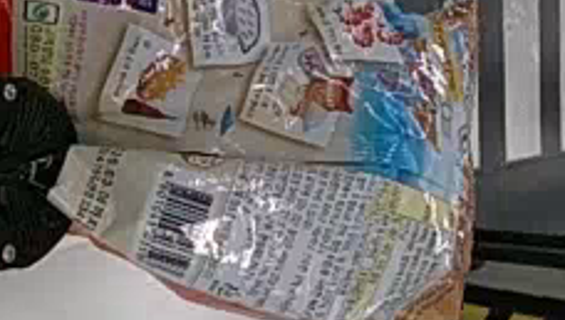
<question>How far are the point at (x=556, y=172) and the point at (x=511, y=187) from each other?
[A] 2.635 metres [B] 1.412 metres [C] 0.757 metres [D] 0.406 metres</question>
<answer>[C] 0.757 metres</answer>
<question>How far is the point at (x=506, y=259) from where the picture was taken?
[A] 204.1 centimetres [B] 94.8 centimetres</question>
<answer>[A] 204.1 centimetres</answer>
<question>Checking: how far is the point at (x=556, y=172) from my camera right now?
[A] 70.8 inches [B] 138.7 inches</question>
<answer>[B] 138.7 inches</answer>
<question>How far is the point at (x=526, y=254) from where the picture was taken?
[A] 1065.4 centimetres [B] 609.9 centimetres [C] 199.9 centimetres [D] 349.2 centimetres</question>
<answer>[C] 199.9 centimetres</answer>
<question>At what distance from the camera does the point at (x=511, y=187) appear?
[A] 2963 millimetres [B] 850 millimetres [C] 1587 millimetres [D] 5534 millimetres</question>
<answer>[A] 2963 millimetres</answer>
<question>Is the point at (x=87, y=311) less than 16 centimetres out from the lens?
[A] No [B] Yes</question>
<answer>[A] No</answer>
